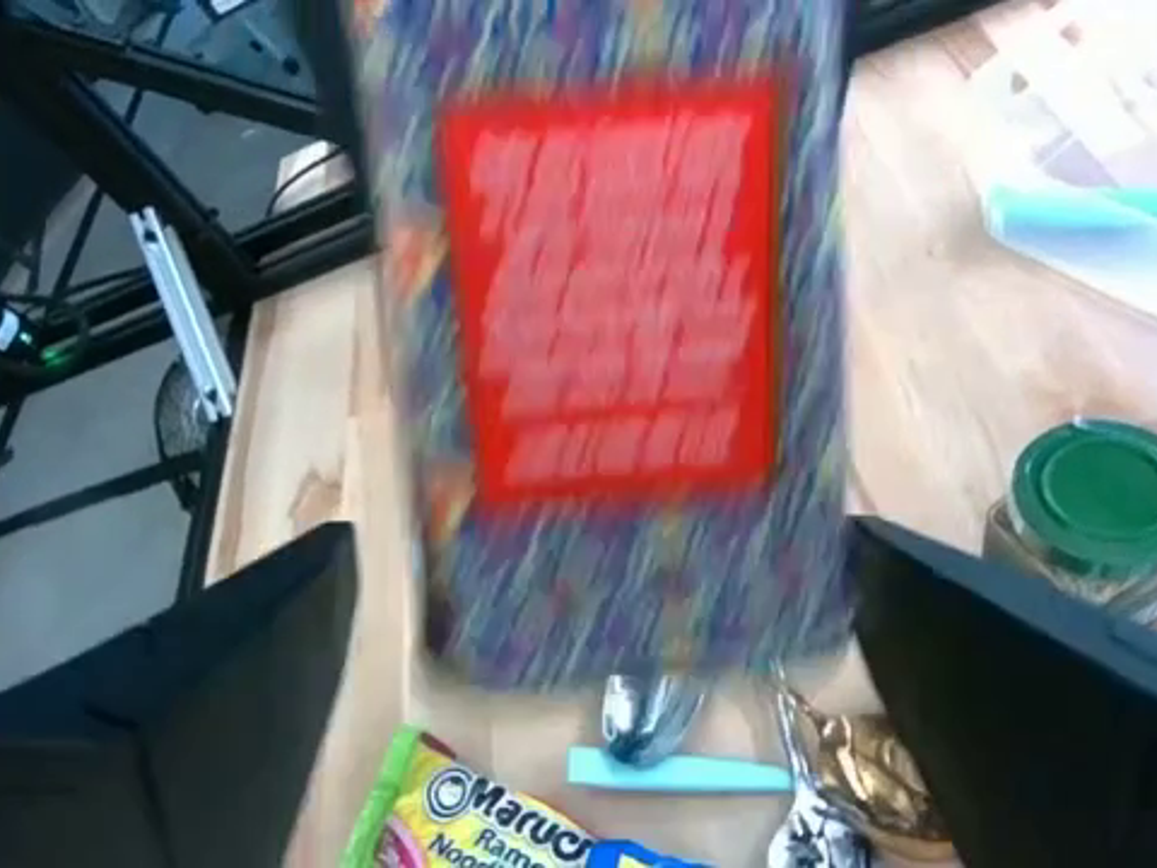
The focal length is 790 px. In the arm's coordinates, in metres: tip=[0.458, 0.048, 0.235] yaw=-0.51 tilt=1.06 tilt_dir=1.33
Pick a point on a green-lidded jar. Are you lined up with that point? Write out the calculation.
Green-lidded jar: pixel (1095, 522)
Where the gripper would land if lowered vertically: (620, 562)
Error right in the image ≈ 0.088 m
Error up in the image ≈ 0.056 m
Image right, in the arm's axes = (cos(yaw), sin(yaw)) = (cos(-0.51), sin(-0.51)) = (0.873, -0.488)
Image up, in the arm's axes = (-sin(yaw), cos(yaw)) = (0.488, 0.873)
Move = error right * image right + error up * image up = 0.088 * (0.873, -0.488) + 0.056 * (0.488, 0.873) = (0.104, 0.006) m
New position = tip + move = (0.458, 0.048) + (0.104, 0.006) = (0.562, 0.054) m
Distance to move = sqrt(0.104^2 + 0.006^2) = 0.104 m
Lined up (within 0.02 m)? 0.104 >= 0.02, so no
